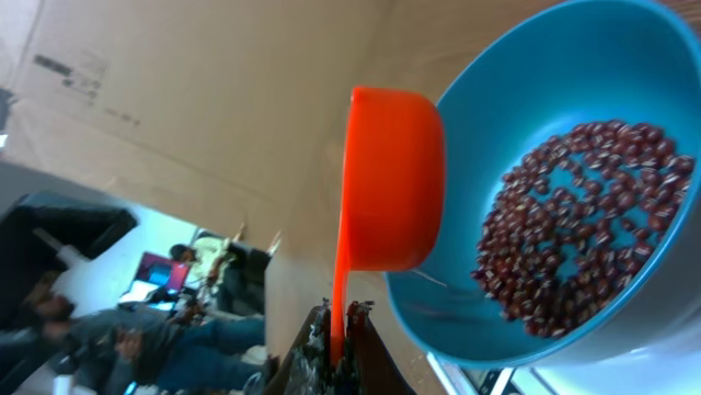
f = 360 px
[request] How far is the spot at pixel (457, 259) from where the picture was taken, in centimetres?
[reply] approx. 23 centimetres
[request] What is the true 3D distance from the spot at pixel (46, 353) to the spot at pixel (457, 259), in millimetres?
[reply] approx. 238 millimetres
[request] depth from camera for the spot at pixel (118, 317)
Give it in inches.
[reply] approx. 69 inches
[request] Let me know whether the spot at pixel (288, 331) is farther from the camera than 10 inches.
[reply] yes
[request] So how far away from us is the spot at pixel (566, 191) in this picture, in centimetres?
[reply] approx. 19 centimetres
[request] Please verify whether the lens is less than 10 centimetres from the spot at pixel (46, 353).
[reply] no
